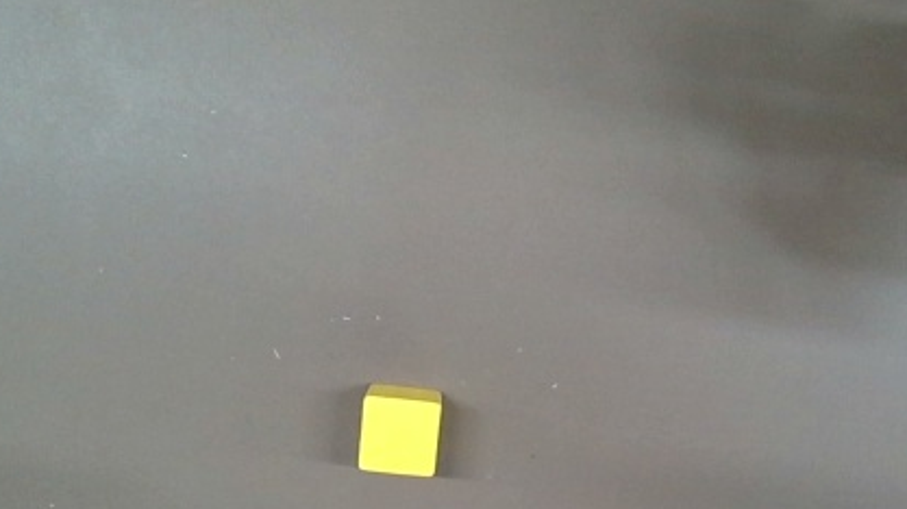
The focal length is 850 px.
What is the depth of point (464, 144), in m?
0.560
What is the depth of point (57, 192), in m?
0.555
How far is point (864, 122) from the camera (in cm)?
56.8
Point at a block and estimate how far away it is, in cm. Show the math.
Location: (401, 433)
Edge pixels: (360, 426), (440, 434)
Size in pixels = √((440 - 360)² + (434 - 426)²) = 80 px
Physical size ≈ 5.0 cm
Depth = focal length · physical size / size in pixels = 850 · 5.0 / 80 = 53.1 cm
